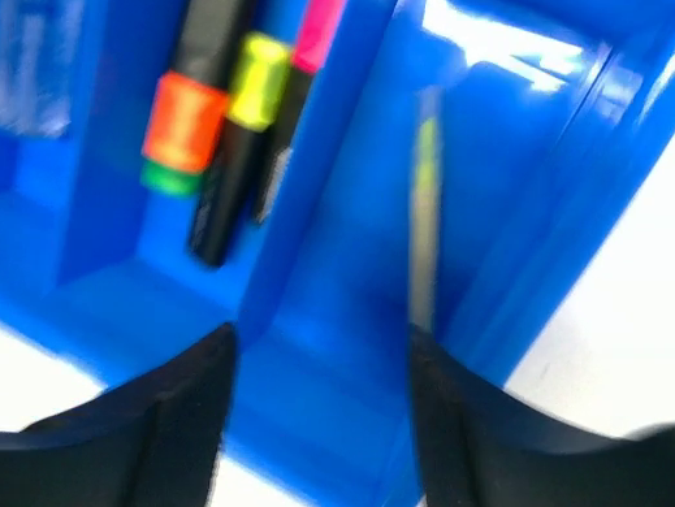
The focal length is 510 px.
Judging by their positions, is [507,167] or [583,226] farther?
[507,167]

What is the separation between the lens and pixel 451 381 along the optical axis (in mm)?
99

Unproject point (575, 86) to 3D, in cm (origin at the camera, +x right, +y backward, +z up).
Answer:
(8.9, -19.0, 6.2)

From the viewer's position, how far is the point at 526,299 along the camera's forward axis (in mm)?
142

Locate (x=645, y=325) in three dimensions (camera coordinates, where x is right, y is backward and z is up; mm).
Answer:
(130, -210, -30)

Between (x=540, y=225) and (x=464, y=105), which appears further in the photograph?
(x=464, y=105)

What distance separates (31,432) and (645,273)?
0.707 ft

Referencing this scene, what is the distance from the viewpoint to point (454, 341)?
0.20 m

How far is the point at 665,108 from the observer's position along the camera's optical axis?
117 millimetres

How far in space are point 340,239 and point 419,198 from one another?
0.141ft

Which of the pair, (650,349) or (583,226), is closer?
(583,226)

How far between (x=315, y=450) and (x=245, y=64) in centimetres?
15.6

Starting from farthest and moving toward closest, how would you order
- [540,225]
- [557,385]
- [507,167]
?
[557,385]
[507,167]
[540,225]

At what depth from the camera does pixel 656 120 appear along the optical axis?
0.389ft

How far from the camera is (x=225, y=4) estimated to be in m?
0.20

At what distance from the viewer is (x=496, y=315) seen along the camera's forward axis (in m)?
0.15

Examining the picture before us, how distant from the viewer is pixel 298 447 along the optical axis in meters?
0.20

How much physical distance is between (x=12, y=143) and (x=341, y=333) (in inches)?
7.79

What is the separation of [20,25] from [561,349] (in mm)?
276

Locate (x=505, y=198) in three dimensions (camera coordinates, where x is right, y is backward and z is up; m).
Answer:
(0.069, -0.209, 0.023)

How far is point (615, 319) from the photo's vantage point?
8.38 inches

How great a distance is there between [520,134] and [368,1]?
0.08 meters

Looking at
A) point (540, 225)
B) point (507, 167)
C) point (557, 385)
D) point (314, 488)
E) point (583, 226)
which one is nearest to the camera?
point (583, 226)
